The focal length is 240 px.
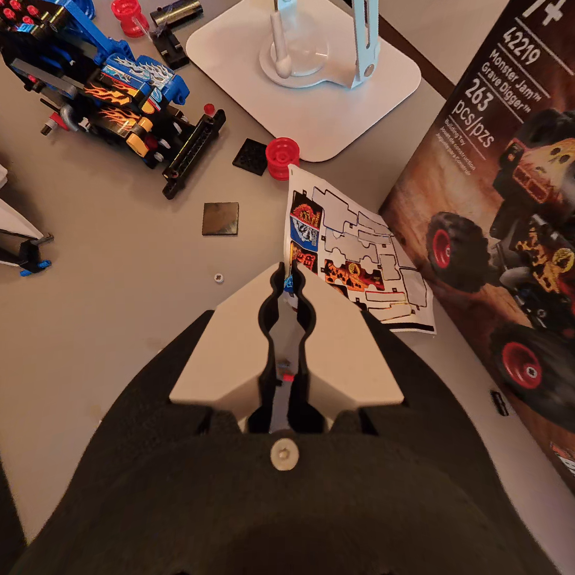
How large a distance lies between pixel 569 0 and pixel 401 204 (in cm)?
11.2

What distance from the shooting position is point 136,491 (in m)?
0.044

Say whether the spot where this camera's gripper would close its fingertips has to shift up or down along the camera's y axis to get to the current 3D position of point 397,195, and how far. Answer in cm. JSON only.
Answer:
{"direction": "up", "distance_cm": 5.5}

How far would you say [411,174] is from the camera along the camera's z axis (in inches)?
6.24

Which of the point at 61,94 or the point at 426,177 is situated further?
the point at 61,94

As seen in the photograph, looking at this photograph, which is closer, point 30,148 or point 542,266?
point 542,266

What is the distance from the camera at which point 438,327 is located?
195 millimetres

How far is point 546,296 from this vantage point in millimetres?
119

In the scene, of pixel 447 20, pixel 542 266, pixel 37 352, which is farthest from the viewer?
pixel 447 20

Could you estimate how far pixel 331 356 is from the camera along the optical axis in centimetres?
7.6

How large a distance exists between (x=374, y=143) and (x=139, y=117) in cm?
20.9

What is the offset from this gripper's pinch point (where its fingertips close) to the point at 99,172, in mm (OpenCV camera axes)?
(-188, -101, 89)

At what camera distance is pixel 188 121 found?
9.01 inches

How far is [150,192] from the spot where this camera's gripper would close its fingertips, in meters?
0.175

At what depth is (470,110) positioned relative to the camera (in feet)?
0.367

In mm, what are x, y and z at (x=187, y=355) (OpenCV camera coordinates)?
(-31, 21, 75)

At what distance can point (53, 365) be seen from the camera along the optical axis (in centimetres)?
19.9

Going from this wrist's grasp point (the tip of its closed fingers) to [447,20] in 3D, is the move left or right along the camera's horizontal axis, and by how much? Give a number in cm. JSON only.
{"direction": "right", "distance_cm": 18.2}

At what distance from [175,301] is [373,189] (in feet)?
0.682

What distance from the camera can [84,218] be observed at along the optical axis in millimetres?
230

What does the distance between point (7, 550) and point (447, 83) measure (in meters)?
0.538

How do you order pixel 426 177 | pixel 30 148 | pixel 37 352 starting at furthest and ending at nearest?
pixel 30 148, pixel 37 352, pixel 426 177

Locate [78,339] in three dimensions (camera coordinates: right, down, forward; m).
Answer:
(-0.176, 0.044, 0.204)

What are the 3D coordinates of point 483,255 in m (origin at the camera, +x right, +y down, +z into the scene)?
(0.113, -0.018, 0.139)

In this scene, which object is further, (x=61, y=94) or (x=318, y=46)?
(x=318, y=46)

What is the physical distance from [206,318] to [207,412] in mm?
38

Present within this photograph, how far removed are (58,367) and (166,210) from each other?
160 millimetres
